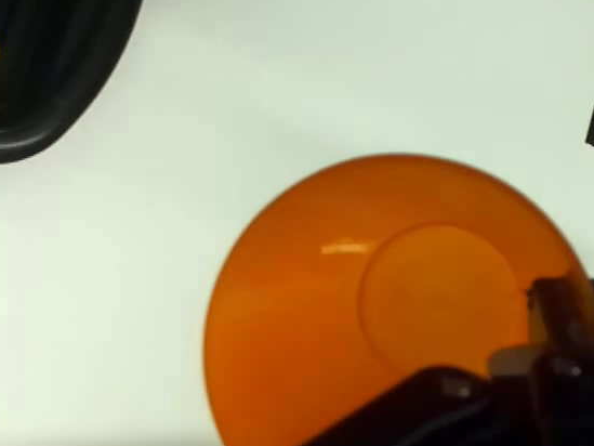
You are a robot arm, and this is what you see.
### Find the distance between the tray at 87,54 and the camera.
13.8 inches.

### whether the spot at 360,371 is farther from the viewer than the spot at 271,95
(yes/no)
no

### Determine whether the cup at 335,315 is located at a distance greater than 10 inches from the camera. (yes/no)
no

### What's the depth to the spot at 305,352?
The spot at 305,352 sits about 7.4 inches away.

